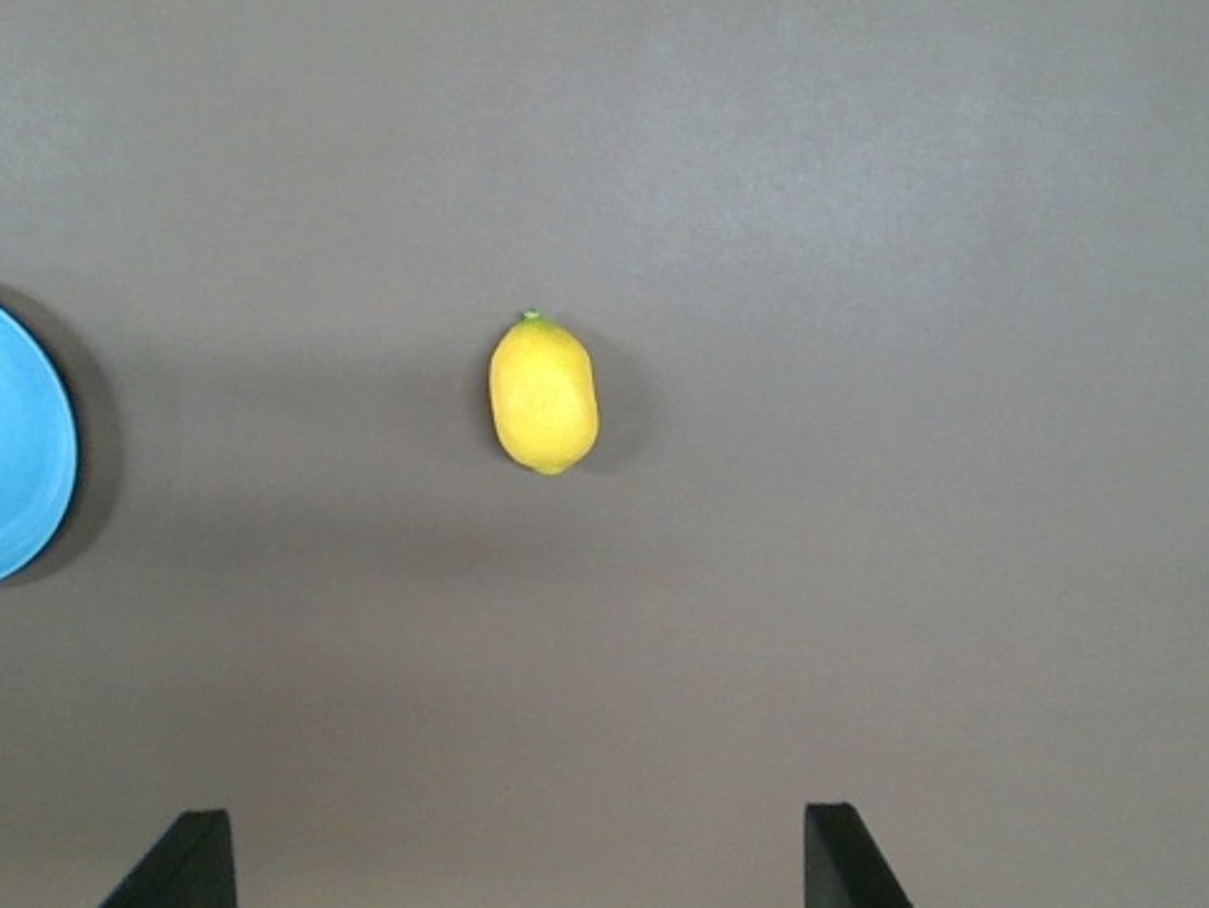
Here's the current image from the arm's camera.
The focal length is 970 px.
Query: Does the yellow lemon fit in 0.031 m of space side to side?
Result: Nope
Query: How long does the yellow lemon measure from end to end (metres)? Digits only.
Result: 0.094
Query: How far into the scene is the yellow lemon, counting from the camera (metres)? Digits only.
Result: 0.535
